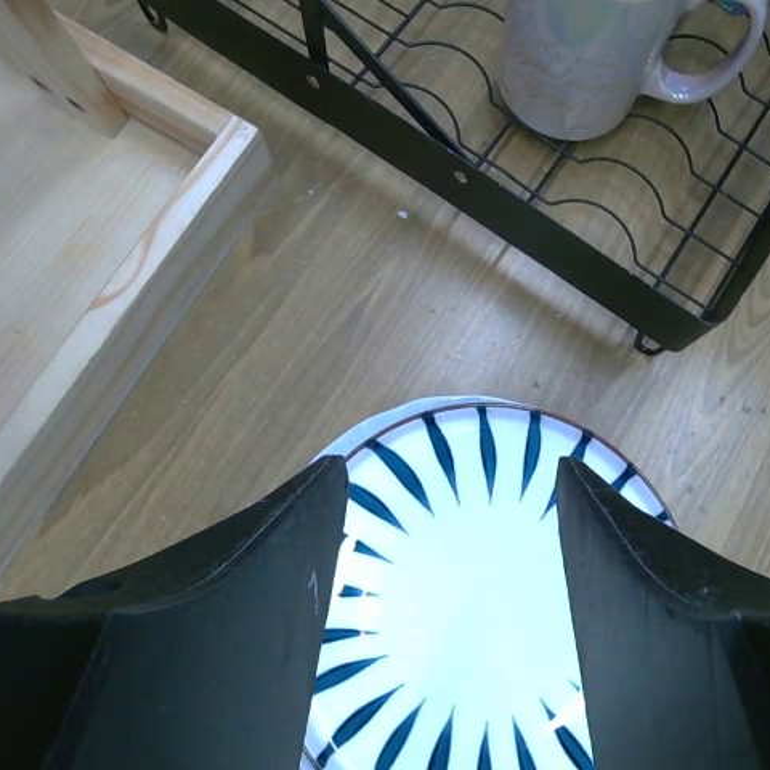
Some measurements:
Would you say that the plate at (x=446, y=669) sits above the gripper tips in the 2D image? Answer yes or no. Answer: No.
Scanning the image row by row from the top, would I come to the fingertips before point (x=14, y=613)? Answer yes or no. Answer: Yes.
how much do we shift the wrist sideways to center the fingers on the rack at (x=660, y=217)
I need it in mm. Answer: For the rack at (x=660, y=217): 123 mm to the right.
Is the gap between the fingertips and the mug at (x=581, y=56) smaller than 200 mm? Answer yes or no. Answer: No
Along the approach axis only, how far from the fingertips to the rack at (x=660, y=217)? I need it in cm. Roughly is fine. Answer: Around 26 cm forward.
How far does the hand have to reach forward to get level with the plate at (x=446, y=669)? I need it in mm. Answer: Estimated 9 mm.
